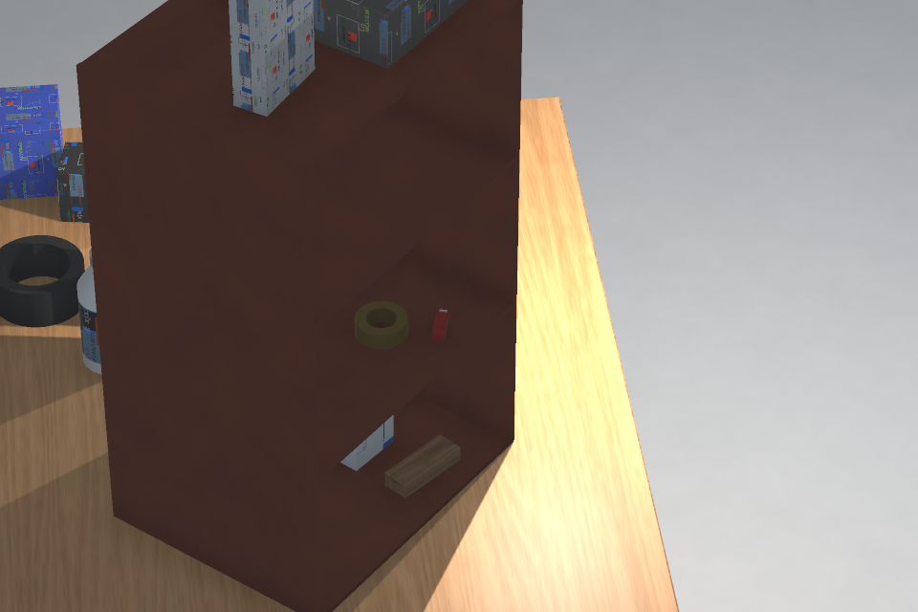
1. Find the distance between the point at x=296, y=57 and the camera.
A) 5.6ft
B) 10.3ft
B)
2. Kindly provide the distance between the plug near x=440, y=325 and the block near x=422, y=466.
A) 1.0ft
B) 0.6ft
B)
3. From where this photo was taken, how far away is the plug near x=440, y=325?
A) 11.4ft
B) 19.1ft
A)
4. Estimate the camera's range to the block near x=422, y=466.
A) 21.6ft
B) 11.7ft
C) 39.7ft
B)
5. Range to the point at x=328, y=503?
A) 25.7ft
B) 11.7ft
C) 56.4ft
B)
